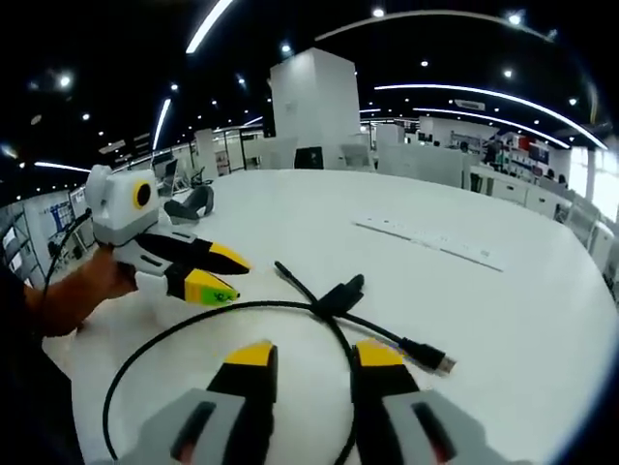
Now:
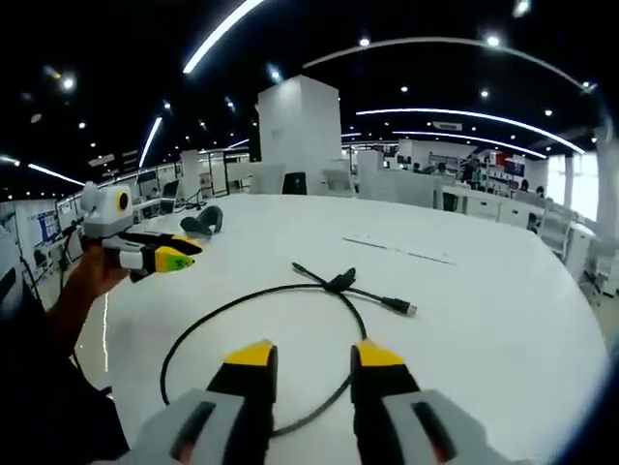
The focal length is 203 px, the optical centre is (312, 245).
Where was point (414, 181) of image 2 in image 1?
[437, 157]
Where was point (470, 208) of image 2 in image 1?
[496, 192]
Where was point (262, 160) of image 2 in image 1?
[276, 135]
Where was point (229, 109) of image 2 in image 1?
[240, 87]
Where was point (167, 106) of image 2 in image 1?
[174, 87]
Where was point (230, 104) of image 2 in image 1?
[241, 80]
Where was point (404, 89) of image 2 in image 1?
[424, 64]
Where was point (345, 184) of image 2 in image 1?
[364, 159]
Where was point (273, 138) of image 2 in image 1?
[287, 113]
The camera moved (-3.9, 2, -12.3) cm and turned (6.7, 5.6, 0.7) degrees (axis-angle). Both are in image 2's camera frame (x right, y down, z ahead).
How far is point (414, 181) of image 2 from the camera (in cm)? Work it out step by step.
Same point in image 1: (437, 157)
Lens distortion: too large to triangulate
Depth ≈ 99.4 cm
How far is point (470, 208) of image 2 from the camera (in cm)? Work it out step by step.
Same point in image 1: (496, 192)
Lens distortion: too large to triangulate
Depth ≈ 165.8 cm
